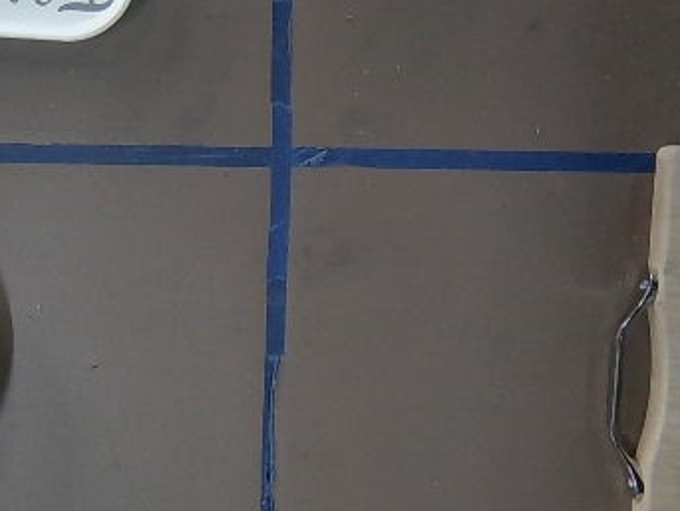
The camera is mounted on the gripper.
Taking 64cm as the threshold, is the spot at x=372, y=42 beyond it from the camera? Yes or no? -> No.
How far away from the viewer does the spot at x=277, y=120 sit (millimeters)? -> ~463mm.
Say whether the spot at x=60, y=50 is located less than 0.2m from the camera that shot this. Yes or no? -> No.
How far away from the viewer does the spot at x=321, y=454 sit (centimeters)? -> ~48.3cm.
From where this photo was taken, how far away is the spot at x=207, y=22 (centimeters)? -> ~45.4cm.
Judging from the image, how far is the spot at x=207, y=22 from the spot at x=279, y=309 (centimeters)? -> ~14.8cm.
